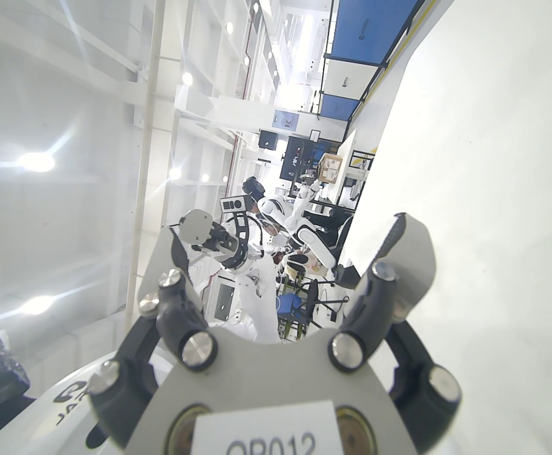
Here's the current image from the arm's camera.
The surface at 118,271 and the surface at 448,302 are 4475 mm apart.
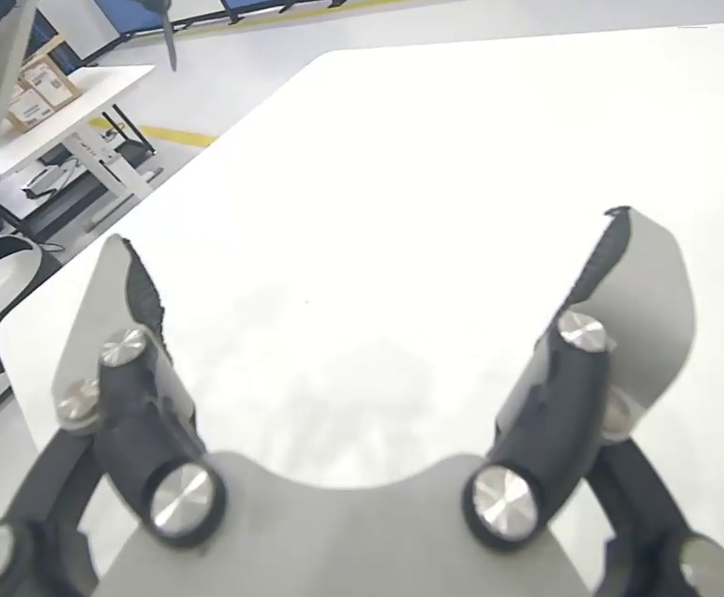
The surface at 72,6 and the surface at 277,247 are 5589 mm apart.
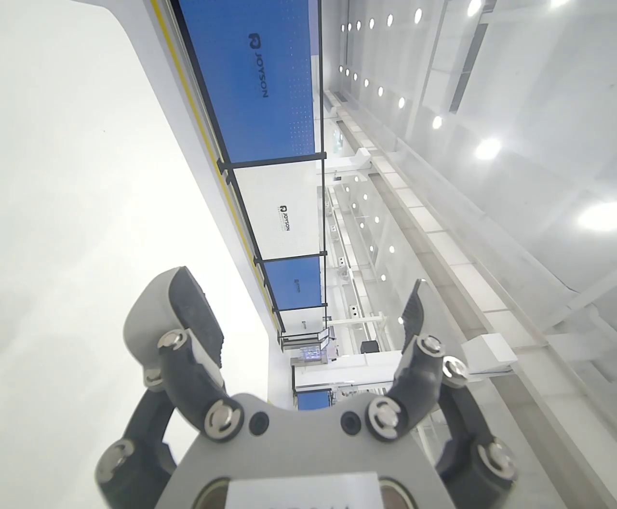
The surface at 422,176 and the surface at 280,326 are 3892 mm apart.
